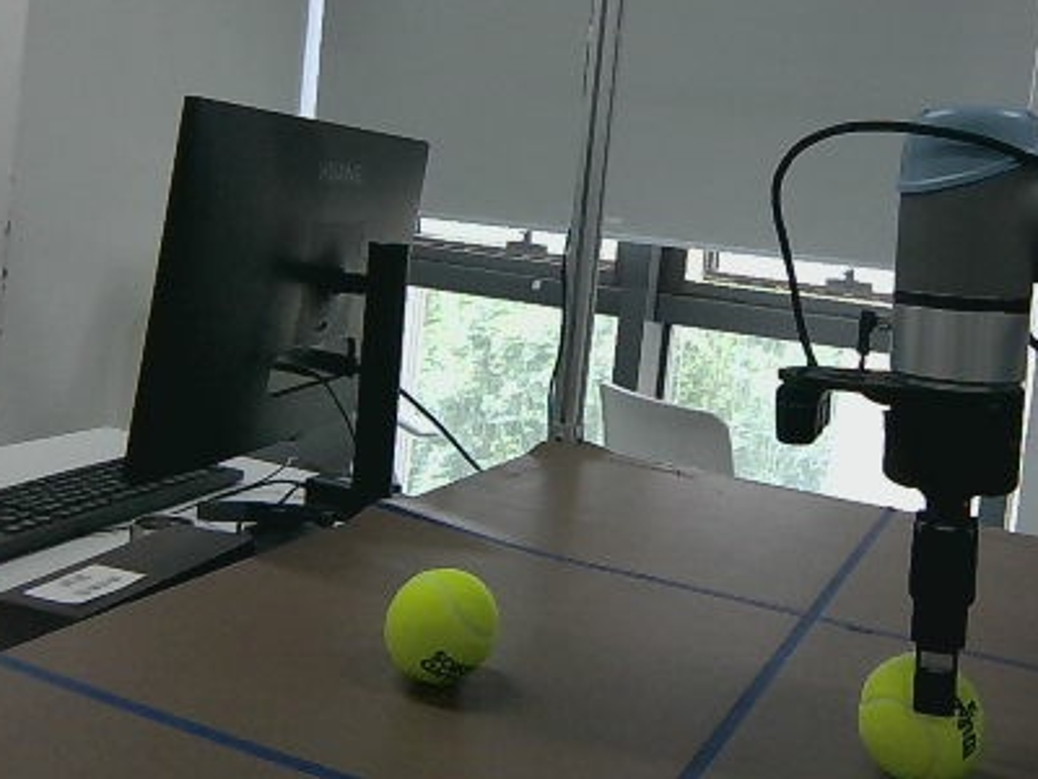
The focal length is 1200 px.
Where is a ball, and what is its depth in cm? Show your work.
Position in the image: (442, 611)
Edge pixels: (441, 569), (441, 684)
Size in the image = 684 - 569 = 115 px
True size ~ 6.6 cm
Distance from the camera = focal length * true size / size in the image = 1200 * 6.6 / 115 = 68.9 cm
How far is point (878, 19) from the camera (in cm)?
250.7
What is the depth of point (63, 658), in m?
0.71
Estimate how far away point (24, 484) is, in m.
1.31
